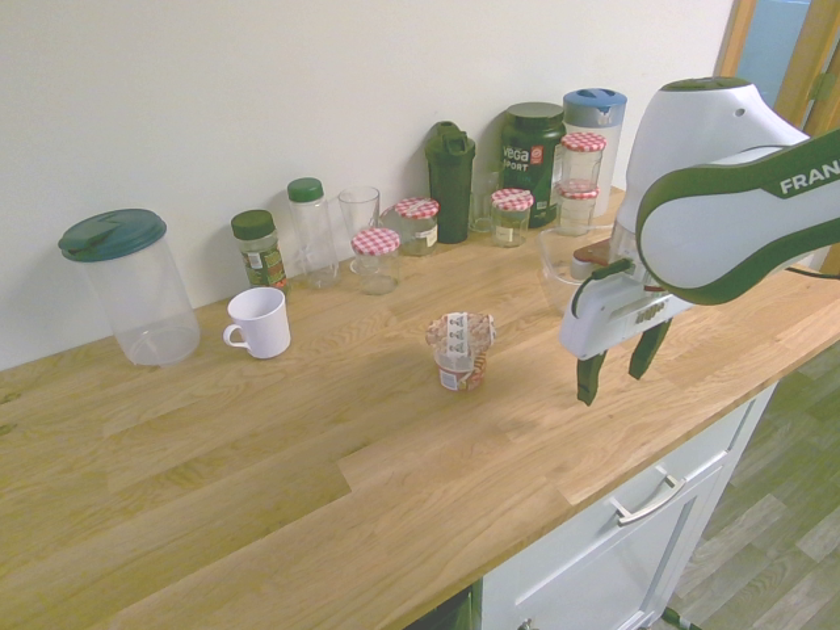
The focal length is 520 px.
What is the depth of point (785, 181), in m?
0.307
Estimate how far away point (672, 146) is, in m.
0.431
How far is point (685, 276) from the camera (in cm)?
36.4
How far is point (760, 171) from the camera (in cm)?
31.7
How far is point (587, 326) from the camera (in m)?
0.501
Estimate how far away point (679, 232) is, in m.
0.356
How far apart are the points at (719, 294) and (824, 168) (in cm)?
9.9
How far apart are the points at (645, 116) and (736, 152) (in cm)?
8.1
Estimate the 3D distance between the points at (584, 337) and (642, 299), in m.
0.082
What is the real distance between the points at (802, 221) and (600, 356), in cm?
27.0
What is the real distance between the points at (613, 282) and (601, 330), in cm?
4.8
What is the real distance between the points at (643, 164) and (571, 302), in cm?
14.1
